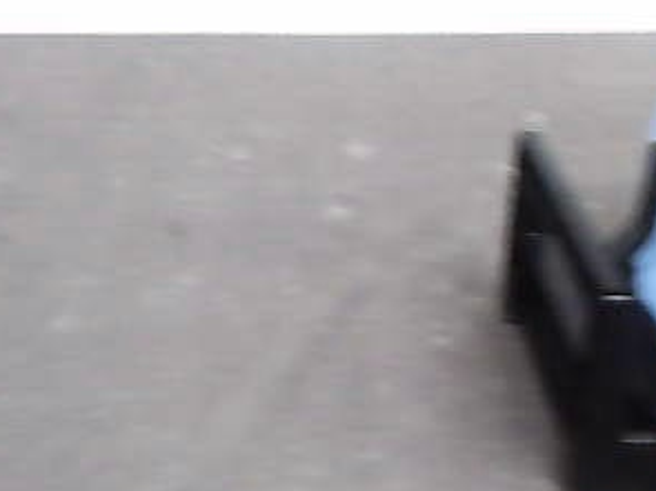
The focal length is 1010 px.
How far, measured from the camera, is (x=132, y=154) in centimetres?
55.6

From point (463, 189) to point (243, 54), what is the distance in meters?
0.237

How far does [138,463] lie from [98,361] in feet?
0.206

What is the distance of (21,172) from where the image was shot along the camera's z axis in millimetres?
535

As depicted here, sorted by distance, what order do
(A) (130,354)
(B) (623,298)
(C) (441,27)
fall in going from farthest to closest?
1. (C) (441,27)
2. (A) (130,354)
3. (B) (623,298)

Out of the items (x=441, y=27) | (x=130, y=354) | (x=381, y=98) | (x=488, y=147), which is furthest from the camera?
(x=441, y=27)

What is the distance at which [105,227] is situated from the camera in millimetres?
483

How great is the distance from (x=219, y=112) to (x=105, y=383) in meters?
0.264

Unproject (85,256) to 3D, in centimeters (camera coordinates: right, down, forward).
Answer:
(-10.8, 0.5, 46.0)

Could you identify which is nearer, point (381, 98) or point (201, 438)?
point (201, 438)

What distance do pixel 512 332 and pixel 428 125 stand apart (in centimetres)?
21.5

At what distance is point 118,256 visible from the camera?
460 millimetres

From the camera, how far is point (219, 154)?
55.6 centimetres

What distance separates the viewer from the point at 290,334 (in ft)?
1.332

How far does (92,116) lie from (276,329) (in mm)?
247

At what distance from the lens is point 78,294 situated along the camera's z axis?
43.2cm

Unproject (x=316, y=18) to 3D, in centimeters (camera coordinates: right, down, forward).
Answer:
(-0.7, -15.9, 73.0)

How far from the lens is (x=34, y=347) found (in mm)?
397

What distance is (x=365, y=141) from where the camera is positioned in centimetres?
57.3

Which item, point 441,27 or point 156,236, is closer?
point 156,236

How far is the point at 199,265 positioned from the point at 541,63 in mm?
335

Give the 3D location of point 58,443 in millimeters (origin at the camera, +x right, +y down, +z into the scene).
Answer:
(-92, 68, 348)
